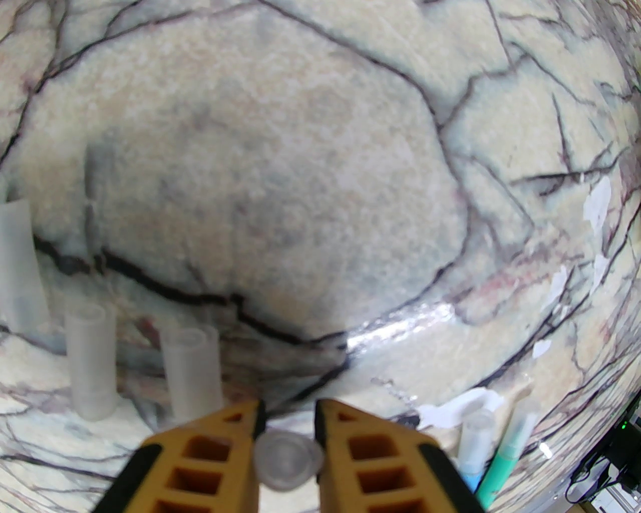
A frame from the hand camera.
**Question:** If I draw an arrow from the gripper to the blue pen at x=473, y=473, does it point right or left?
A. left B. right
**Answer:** B.

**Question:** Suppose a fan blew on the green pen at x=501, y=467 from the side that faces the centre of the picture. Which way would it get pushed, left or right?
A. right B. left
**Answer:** A.

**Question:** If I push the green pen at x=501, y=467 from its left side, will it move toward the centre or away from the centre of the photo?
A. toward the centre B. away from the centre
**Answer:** B.

